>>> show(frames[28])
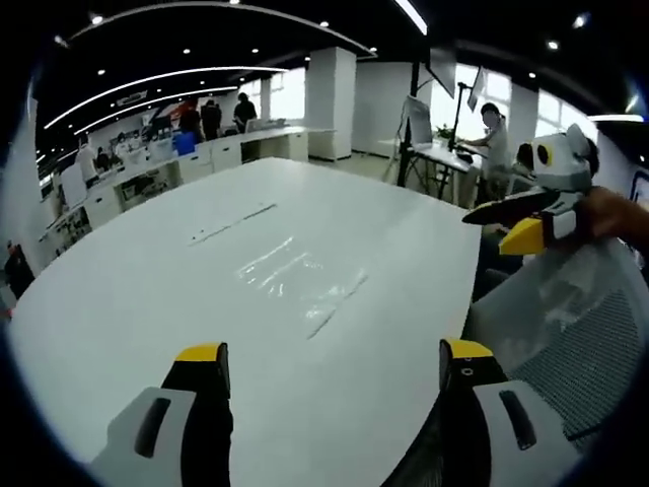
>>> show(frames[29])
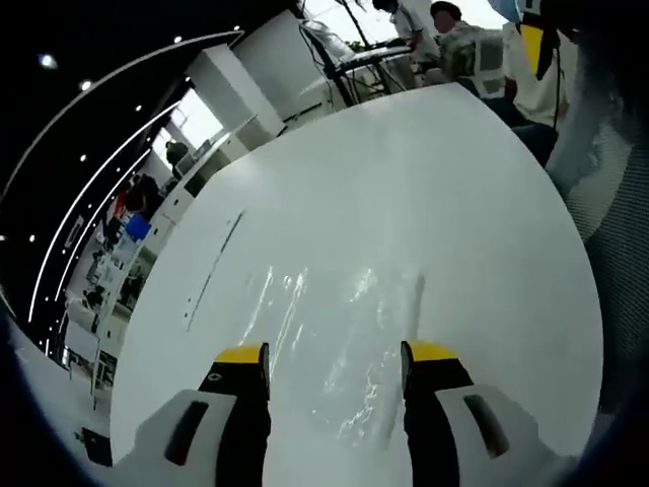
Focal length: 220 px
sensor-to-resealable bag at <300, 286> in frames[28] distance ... 37.0 cm
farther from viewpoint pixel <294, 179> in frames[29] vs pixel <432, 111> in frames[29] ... pixel <294, 179> in frames[29]
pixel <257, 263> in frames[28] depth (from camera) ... 41.9 cm
